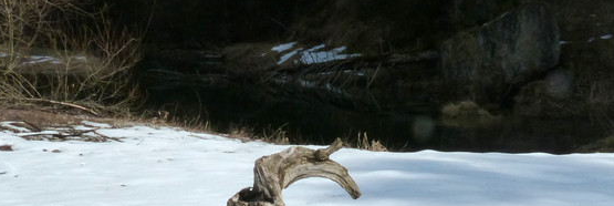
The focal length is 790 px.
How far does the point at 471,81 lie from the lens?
2021 centimetres

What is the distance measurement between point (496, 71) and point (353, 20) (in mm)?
10425

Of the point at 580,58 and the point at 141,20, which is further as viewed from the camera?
the point at 141,20

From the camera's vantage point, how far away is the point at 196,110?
18.7 meters

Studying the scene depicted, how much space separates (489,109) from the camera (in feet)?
61.9

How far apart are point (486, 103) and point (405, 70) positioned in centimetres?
423

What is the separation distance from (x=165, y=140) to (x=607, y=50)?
16.3m

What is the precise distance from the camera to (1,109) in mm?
10090

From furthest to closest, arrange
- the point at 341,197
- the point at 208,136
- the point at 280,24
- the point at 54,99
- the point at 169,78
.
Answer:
the point at 280,24
the point at 169,78
the point at 54,99
the point at 208,136
the point at 341,197

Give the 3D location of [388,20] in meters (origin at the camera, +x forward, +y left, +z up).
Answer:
(28.01, -2.90, 2.92)

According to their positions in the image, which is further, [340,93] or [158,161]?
[340,93]

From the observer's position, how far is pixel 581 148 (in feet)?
42.8

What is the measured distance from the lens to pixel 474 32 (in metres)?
20.8

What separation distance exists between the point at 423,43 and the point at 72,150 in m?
20.0

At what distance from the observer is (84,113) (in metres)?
11.2

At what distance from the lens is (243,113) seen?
62.1 ft

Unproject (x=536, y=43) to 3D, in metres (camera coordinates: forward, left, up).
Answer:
(19.74, -5.79, 1.50)

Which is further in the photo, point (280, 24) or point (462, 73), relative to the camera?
point (280, 24)

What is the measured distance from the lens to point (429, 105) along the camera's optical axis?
19613mm

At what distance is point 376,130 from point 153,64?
15.3m

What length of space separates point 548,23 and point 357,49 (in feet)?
28.9

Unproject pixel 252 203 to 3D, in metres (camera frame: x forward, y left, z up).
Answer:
(3.37, 0.23, -0.42)

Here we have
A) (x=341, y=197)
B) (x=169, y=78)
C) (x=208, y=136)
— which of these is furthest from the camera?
(x=169, y=78)
